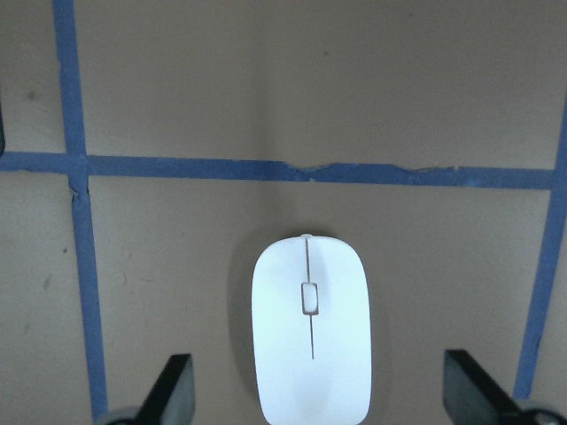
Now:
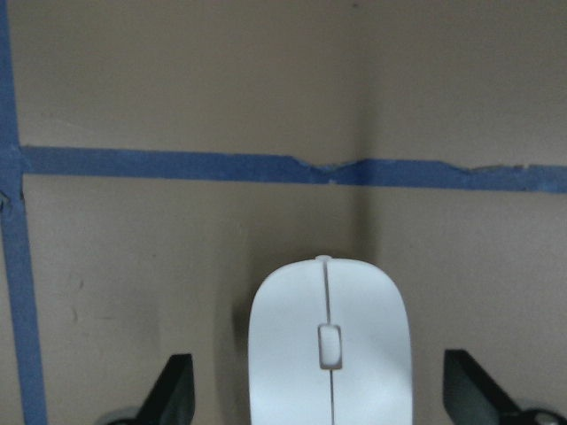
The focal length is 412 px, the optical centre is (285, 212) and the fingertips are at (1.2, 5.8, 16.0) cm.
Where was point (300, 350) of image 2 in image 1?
[288, 301]
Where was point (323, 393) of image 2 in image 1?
[305, 332]
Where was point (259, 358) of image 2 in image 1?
[258, 307]
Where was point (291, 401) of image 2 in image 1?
[282, 338]
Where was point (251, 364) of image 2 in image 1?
[253, 312]
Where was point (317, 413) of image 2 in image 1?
[301, 346]
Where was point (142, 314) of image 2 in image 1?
[174, 278]
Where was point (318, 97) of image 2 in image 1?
[300, 119]
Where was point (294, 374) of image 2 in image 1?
[284, 318]
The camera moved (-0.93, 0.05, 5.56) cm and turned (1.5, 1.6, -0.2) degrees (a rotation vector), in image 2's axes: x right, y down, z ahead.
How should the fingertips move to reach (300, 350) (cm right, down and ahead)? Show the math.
Match in image 1: (288, 301)
Lens distortion: small
With the camera's turn undone = (288, 301) rotated by (-1.5, -1.6, 0.2) degrees = (276, 312)
Parallax in y = 312 - 350 = -38 px
Pixels from centre = 312 - 212 = 100 px
Depth = (focal length · move down - pixels from centre · move ahead) / parallax = (412 · 0.05 - 100 · 5.56) / (-38) = (20.6 - 556) / (-38) = -535.4 / (-38) = 14.1 cm
Right of the camera = (x - centre x) · depth / focal length = (300 - 285) · 14.1 / 412 = 0.5 cm
Down from the camera = (y - centre y) · depth / focal length = (350 - 212) · 14.1 / 412 = 4.7 cm
Offset = (right, down, depth) - fingertips = (0.5, 4.7, 14.1) - (1.2, 5.8, 16.0) = (-0.7, -1.1, -1.9) cm
Between the fingers? maybe
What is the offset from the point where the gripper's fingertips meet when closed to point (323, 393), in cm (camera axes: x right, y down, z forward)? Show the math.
Match in image 1: (305, 332)
Lens distortion: small
With the camera's turn undone = (305, 332) rotated by (-1.5, -1.6, 0.2) degrees = (293, 344)
Parallax in y = 344 - 393 = -49 px
Pixels from centre = 344 - 212 = 132 px
Depth = (focal length · move down - pixels from centre · move ahead) / parallax = (412 · 0.05 - 132 · 5.56) / (-49) = (20.6 - 733.92) / (-49) = -713.32 / (-49) = 14.6 cm
Right of the camera = (x - centre x) · depth / focal length = (323 - 285) · 14.6 / 412 = 1.3 cm
Down from the camera = (y - centre y) · depth / focal length = (393 - 212) · 14.6 / 412 = 6.4 cm
Offset = (right, down, depth) - fingertips = (1.3, 6.4, 14.6) - (1.2, 5.8, 16.0) = (0.1, 0.6, -1.4) cm
Between the fingers? yes
